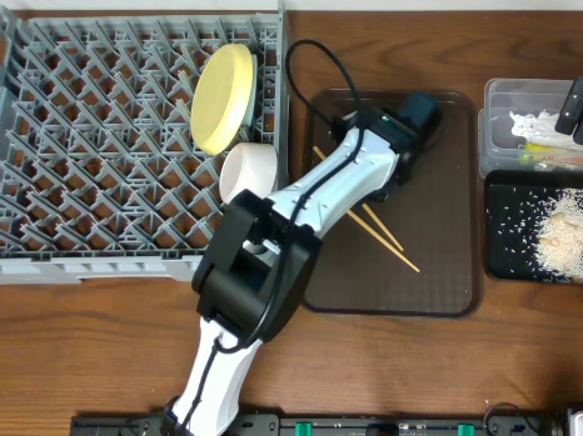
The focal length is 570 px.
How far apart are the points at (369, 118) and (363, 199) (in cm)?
19.5
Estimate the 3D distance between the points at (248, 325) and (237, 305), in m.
0.02
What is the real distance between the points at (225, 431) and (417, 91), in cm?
48.4
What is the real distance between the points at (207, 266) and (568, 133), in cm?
43.7
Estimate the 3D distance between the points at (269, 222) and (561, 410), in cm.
44.3
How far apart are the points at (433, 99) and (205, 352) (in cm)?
41.0
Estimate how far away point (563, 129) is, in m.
0.67
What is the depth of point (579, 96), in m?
0.64
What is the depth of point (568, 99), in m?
0.65
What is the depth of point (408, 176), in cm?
84.2
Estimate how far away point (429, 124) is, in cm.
74.5
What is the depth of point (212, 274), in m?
0.54
